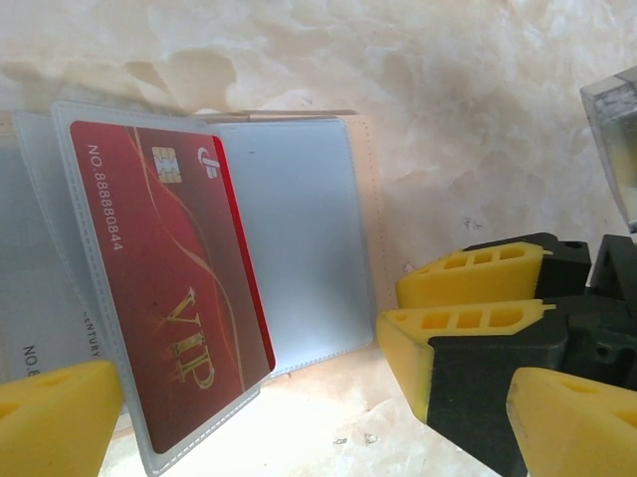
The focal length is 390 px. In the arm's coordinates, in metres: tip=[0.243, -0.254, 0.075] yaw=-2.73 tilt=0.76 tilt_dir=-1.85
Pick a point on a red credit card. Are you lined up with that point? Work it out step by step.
Red credit card: pixel (164, 213)
Where the gripper would land if lowered straight down: (249, 356)
Error right in the image ≈ -0.030 m
Error up in the image ≈ 0.044 m
Image right, in the arm's axes = (cos(yaw), sin(yaw)) = (cos(-2.73), sin(-2.73)) = (-0.916, -0.400)
Image up, in the arm's axes = (-sin(yaw), cos(yaw)) = (0.400, -0.916)
Move = error right × image right + error up × image up = -0.030 × (-0.916, -0.400) + 0.044 × (0.400, -0.916) = (0.045, -0.028) m
Target = tip + move = (0.243, -0.254) + (0.045, -0.028) = (0.288, -0.282) m
Distance to move = √(0.045² + (-0.028)²) = 0.053 m
Lined up (within 0.02 m)? 0.053 ≥ 0.02, so no
